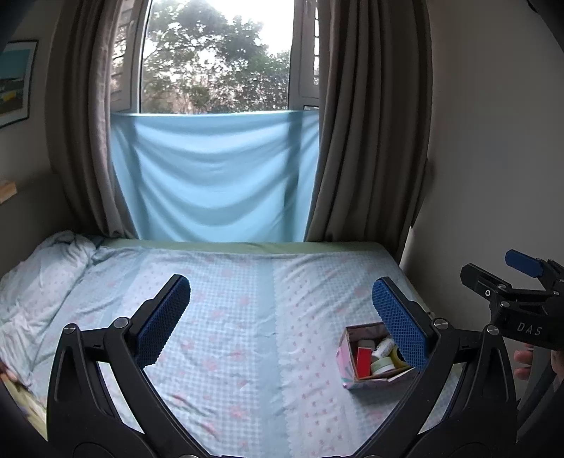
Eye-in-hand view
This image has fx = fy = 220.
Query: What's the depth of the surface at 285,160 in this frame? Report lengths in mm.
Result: approximately 1123 mm
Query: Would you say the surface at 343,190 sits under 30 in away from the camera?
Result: no
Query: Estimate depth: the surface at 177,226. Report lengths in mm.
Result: approximately 1226 mm
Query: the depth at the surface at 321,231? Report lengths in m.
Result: approximately 1.106 m
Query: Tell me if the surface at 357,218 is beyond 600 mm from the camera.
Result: yes
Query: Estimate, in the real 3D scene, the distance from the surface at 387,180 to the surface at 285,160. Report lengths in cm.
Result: approximately 54.5 cm
